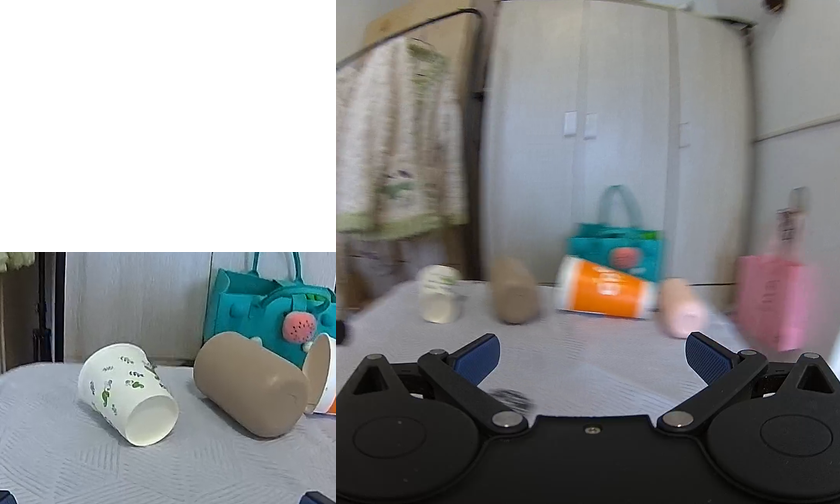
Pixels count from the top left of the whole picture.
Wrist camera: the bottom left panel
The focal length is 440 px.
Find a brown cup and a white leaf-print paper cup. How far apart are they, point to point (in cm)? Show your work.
Brown cup: pixel (249, 392), depth ~ 38.2 cm
White leaf-print paper cup: pixel (126, 401), depth ~ 35.3 cm
Difference across the image ~ 10.6 cm
Depth difference = 38.2 - 35.3 = 2.9 cm
Distance = sqrt(difference across the image**2 + depth difference**2) = sqrt(10.6**2 + 2.9**2) = 11.0 cm
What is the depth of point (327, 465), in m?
0.361
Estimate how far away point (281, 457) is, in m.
0.370
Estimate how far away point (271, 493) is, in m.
0.323
